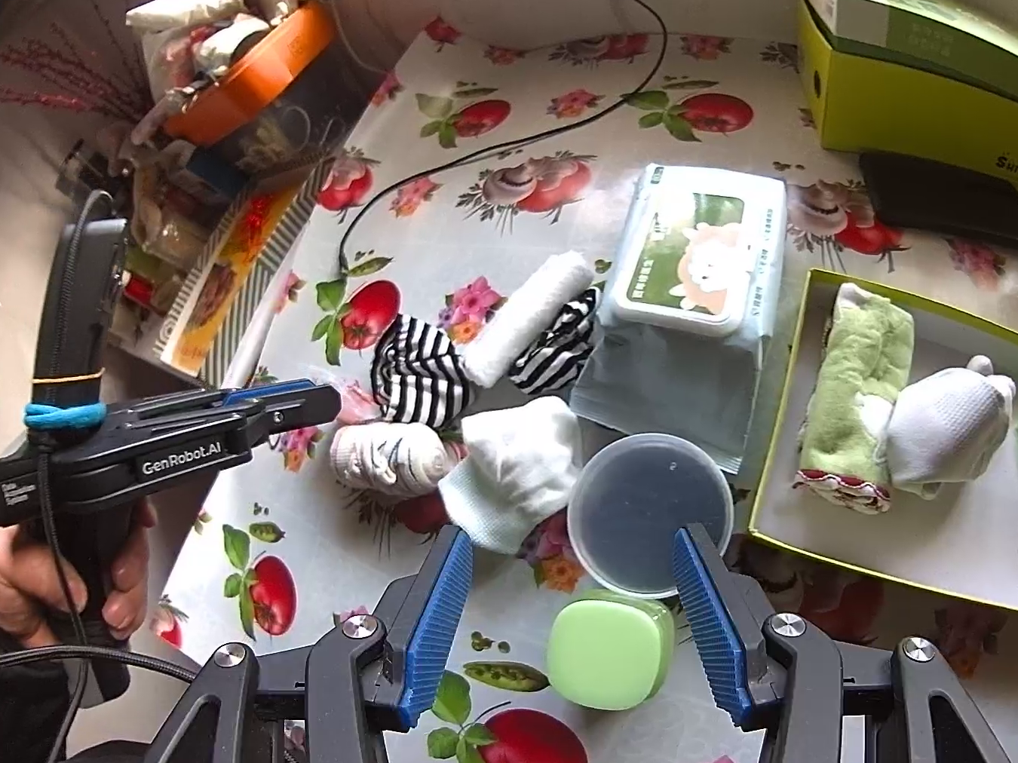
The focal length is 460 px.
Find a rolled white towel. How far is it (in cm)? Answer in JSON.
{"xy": [529, 321], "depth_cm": 27.6}
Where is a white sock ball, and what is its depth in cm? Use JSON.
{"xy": [948, 423], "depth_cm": 16.2}
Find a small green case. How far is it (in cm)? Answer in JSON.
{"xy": [608, 654], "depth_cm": 17.3}
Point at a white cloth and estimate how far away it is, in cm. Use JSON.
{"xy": [514, 473], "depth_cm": 23.3}
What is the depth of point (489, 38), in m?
0.440
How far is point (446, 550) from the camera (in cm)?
10.3
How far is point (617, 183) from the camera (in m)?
0.333
